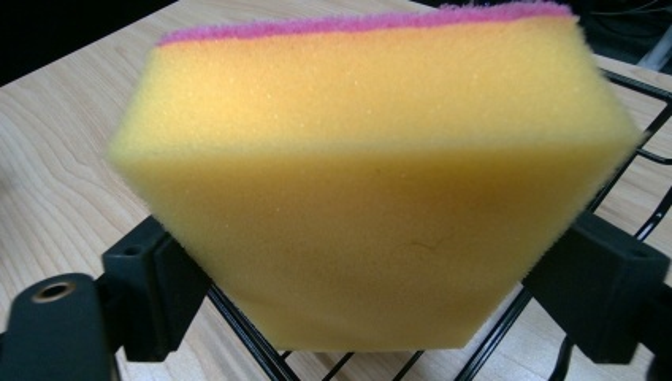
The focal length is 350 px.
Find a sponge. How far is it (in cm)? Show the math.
Location: (373, 181)
Edges: (146, 201), (616, 167)
Apparent span = sqrt((616 - 146)**2 + (201 - 167)**2) = 471 px
Physical span ~ 5.7 cm
Distance = focal length * physical span / apparent span = 350 * 5.7 / 471 = 4.2 cm
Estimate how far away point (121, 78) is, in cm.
32.7
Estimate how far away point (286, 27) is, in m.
0.047
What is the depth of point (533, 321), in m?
0.160
